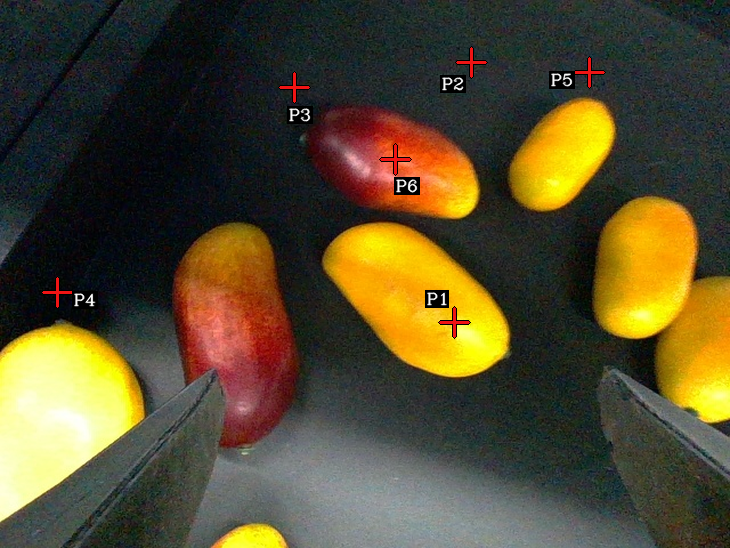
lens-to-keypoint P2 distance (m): 0.389
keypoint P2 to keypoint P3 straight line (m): 0.160
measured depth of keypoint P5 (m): 0.417
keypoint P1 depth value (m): 0.248
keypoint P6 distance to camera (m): 0.274
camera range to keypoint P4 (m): 0.244
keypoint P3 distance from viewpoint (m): 0.336
